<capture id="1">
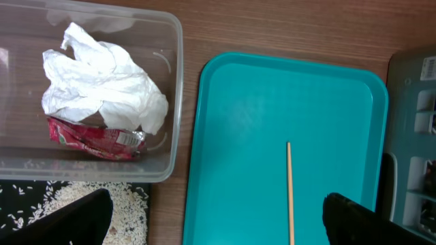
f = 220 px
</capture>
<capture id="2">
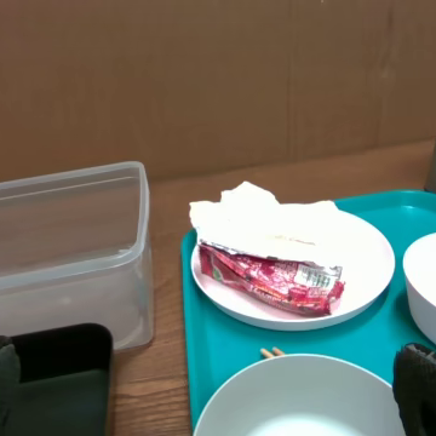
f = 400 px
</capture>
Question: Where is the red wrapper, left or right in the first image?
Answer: Left.

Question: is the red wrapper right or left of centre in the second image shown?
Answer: Right.

